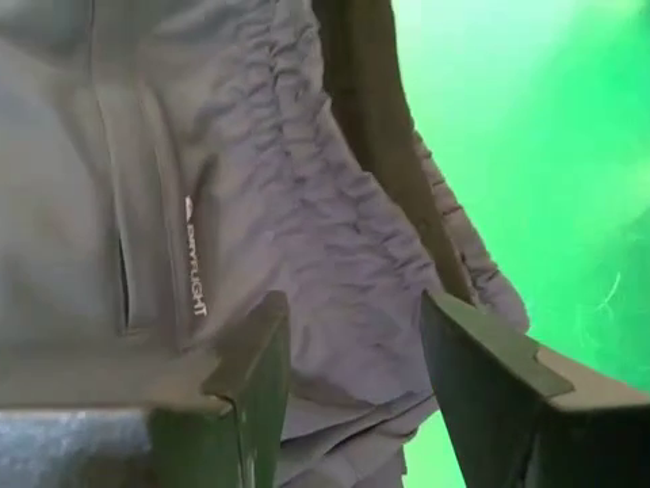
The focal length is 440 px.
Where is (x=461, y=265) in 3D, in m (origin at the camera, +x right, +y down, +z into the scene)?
(0.055, 0.008, 0.179)

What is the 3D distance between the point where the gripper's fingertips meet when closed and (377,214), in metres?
0.07

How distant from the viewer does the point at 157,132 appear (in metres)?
0.17

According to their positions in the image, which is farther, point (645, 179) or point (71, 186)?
point (645, 179)

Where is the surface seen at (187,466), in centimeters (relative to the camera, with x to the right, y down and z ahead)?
(-1.3, 2.2, 4.2)

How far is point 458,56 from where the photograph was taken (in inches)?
10.27

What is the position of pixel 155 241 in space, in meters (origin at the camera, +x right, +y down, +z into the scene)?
(-0.064, -0.001, 0.164)

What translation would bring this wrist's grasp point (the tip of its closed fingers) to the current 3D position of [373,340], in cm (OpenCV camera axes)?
(1.1, 1.8, 5.5)

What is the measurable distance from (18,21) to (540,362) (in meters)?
0.20

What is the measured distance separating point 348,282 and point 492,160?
0.427ft

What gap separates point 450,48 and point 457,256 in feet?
0.48

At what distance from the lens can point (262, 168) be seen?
0.592ft

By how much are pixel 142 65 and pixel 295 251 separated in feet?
0.33

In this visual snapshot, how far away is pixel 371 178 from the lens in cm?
17.3

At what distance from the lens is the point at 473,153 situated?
0.808 feet

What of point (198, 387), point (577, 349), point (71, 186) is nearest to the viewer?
point (198, 387)

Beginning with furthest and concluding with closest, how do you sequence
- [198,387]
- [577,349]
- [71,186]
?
1. [577,349]
2. [71,186]
3. [198,387]

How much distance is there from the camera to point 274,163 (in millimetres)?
181

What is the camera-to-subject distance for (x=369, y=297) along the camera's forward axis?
0.17 m

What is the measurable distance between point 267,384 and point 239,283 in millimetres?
97

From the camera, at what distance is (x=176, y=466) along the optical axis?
40 millimetres

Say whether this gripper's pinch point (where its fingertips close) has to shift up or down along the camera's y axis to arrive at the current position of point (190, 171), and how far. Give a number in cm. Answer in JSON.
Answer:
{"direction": "up", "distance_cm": 4.7}

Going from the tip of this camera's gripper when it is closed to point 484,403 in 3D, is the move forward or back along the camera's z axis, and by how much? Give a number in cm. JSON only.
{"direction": "back", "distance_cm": 3.4}

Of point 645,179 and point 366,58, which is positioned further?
point 645,179

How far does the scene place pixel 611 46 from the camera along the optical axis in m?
0.29

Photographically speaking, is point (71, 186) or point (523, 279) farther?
point (523, 279)

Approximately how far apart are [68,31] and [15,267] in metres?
0.10
